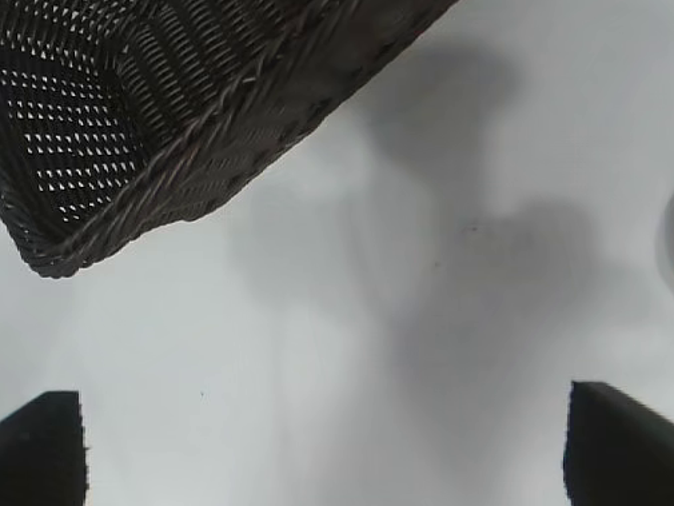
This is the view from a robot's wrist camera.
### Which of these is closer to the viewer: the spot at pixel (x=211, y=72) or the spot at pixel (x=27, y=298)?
the spot at pixel (x=211, y=72)

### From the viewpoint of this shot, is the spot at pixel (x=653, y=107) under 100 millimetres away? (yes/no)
no

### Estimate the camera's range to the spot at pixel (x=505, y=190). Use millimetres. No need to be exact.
288 millimetres

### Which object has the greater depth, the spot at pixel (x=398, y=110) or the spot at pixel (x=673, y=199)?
the spot at pixel (x=398, y=110)

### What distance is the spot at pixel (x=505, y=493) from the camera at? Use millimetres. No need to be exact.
289 millimetres

